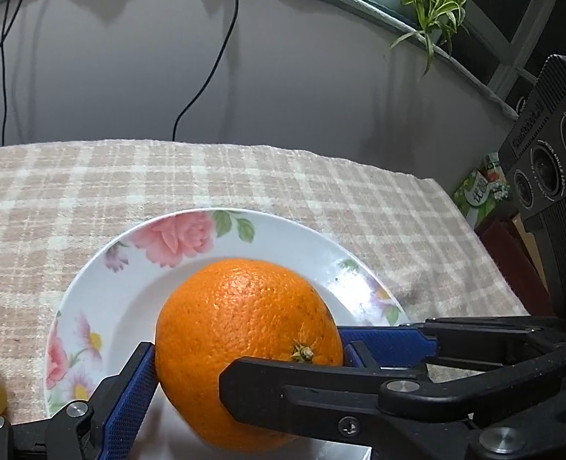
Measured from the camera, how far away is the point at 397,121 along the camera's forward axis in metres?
0.53

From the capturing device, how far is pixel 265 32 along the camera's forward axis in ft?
1.14

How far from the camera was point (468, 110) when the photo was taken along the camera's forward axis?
552 millimetres

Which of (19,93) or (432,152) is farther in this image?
(432,152)

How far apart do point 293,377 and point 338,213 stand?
0.22m

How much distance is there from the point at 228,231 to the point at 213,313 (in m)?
0.09

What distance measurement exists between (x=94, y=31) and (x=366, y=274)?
38.6 centimetres

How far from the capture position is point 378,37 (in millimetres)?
389

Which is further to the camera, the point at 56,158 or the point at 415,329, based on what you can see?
the point at 56,158

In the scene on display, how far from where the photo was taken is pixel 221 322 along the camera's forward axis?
3.48 inches

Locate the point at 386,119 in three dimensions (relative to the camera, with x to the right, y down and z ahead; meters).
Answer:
(0.191, -0.204, 0.523)

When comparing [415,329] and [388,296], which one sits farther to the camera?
[388,296]

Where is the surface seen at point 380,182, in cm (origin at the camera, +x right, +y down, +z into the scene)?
(11.7, -5.8, 35.6)

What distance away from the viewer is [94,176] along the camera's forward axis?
0.20 meters

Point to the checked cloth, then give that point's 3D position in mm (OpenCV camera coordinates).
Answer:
(6, 212), at (-184, -18, 148)

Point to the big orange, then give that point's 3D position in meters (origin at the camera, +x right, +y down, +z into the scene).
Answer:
(242,343), at (-0.012, 0.033, 0.085)

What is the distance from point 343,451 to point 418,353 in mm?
58

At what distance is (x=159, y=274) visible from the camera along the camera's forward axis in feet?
0.47

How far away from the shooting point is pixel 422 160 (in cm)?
63.6
